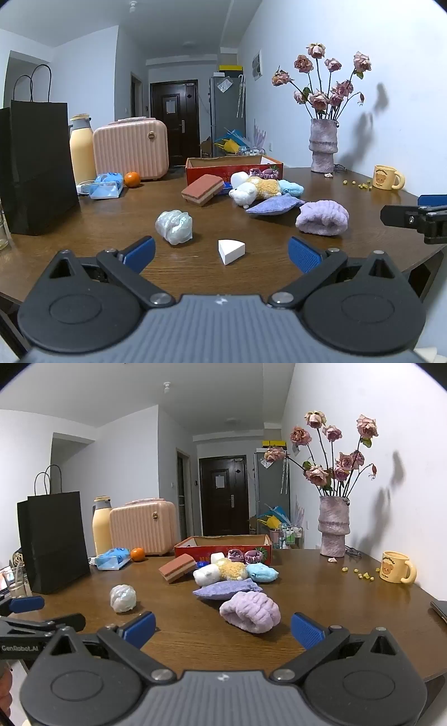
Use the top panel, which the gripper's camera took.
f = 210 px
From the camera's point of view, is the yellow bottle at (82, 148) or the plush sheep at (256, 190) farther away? The yellow bottle
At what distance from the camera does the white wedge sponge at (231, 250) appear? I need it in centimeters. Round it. 30 centimeters
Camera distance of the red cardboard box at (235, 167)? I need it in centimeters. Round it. 68 centimeters
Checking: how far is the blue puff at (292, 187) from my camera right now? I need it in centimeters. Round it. 56 centimeters
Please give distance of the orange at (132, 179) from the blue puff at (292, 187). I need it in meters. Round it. 0.54 meters
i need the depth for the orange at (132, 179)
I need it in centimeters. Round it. 70 centimeters
